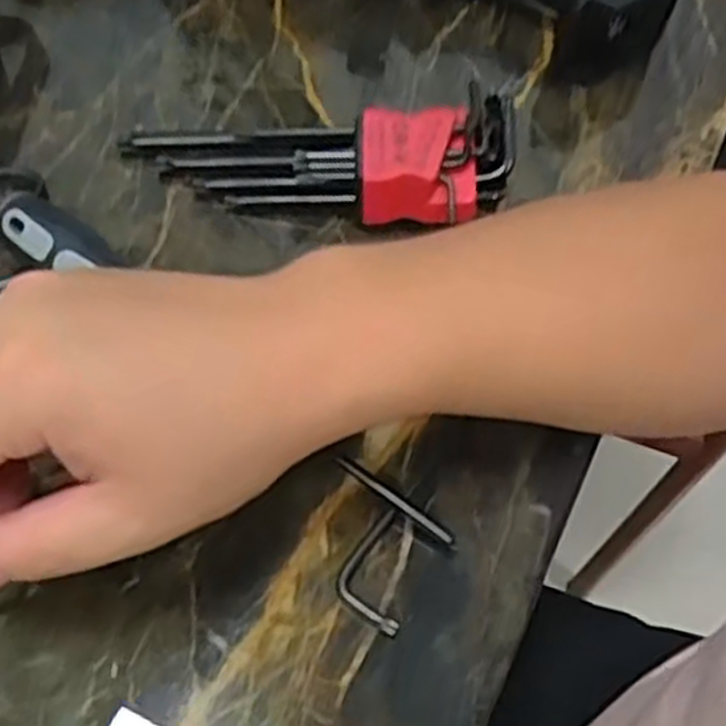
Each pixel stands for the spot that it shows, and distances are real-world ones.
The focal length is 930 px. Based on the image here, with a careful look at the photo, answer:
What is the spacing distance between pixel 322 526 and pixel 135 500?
9.6 cm

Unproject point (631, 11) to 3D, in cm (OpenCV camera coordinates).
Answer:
(13.0, -17.1, 47.0)

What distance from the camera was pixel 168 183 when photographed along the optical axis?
1.354 feet

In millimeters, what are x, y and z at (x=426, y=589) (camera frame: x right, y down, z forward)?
(22, 80, 325)

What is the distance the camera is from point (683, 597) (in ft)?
3.709

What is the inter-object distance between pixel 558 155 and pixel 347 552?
231 mm

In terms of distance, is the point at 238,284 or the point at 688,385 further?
the point at 688,385

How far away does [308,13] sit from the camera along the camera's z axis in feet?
1.646

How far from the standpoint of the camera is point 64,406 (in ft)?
0.782

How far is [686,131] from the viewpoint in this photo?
1.544ft

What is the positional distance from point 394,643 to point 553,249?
0.468 ft

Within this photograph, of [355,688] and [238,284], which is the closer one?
[238,284]

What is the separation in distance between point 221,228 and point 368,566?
16.2 cm

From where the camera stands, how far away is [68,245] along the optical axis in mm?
344

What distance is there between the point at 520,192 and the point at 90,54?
216 mm

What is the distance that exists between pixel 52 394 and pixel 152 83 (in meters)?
0.249

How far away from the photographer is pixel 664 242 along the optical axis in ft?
1.061

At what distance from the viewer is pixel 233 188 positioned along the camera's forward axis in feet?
1.339

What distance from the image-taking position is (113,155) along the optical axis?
419 millimetres

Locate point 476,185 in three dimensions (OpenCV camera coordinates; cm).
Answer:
(4.7, -7.4, 40.2)
